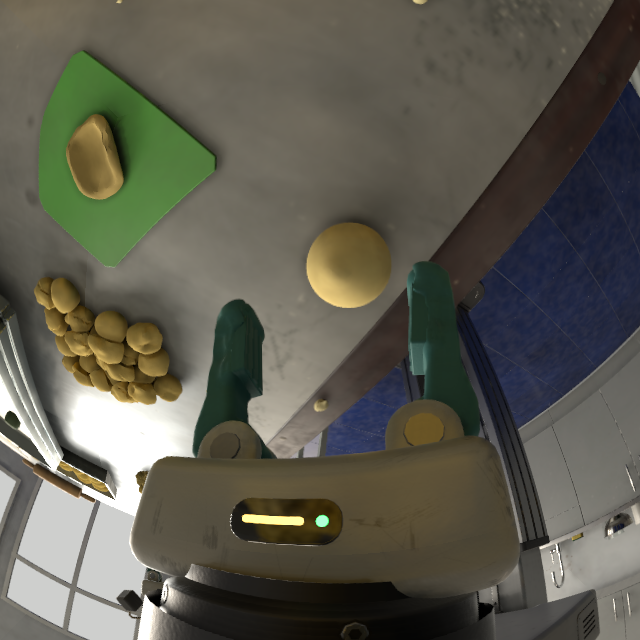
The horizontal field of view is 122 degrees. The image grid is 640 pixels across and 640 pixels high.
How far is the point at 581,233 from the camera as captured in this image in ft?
2.746

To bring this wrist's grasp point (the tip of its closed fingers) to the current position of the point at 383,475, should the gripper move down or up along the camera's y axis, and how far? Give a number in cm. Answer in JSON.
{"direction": "down", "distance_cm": 3.2}

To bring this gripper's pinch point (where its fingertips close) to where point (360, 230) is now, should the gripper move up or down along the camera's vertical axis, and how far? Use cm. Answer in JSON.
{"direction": "up", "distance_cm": 3.5}

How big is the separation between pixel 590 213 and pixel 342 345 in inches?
49.64

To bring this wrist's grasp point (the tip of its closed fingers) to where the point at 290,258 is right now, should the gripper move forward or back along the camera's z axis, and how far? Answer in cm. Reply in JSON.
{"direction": "forward", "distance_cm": 4.7}

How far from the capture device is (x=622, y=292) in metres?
0.974

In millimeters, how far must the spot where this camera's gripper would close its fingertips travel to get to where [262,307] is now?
82

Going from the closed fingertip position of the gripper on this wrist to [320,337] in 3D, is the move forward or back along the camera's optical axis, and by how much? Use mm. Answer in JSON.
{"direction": "forward", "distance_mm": 85}

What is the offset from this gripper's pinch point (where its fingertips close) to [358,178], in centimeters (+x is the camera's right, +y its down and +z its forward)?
(1.5, -6.4, 1.5)

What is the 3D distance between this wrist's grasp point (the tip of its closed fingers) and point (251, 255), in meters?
0.071

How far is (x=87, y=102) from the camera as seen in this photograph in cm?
10.0

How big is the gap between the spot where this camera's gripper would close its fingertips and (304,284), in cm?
6.1

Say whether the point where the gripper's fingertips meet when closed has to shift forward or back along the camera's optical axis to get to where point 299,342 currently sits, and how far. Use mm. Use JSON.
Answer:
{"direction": "forward", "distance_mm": 89}

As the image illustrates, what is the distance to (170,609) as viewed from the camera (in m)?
0.026

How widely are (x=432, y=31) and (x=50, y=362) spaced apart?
0.462 metres

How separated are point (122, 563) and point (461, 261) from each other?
10.033 ft

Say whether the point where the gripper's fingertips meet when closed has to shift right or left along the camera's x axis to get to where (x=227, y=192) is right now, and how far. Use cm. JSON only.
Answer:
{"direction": "left", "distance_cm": 5.4}

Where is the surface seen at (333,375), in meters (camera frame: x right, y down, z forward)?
(0.011, 0.044, 0.232)

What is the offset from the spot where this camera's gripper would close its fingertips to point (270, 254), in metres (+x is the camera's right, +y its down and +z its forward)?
(-0.033, -0.030, 0.046)

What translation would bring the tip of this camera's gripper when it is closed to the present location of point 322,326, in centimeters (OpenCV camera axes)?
(-0.3, 1.2, 7.9)
